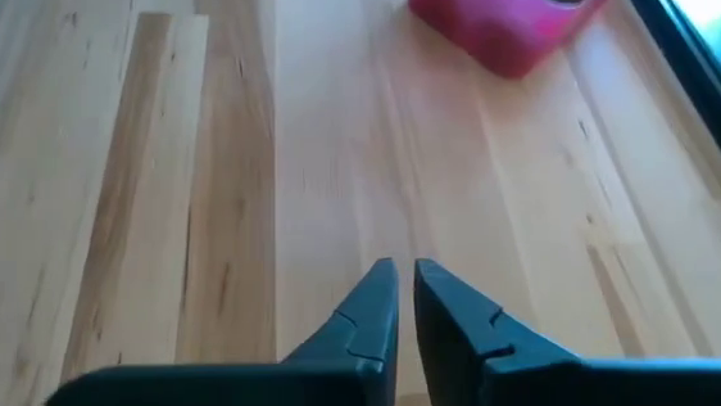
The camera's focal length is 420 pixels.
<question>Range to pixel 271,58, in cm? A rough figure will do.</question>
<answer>28</answer>
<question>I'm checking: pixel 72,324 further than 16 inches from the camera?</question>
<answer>Nope</answer>
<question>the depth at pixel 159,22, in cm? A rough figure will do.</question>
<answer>28</answer>
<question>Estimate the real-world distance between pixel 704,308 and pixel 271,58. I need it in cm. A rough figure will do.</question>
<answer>30</answer>
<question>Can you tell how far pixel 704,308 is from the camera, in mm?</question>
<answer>231</answer>
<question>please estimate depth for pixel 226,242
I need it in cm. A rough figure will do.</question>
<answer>21</answer>
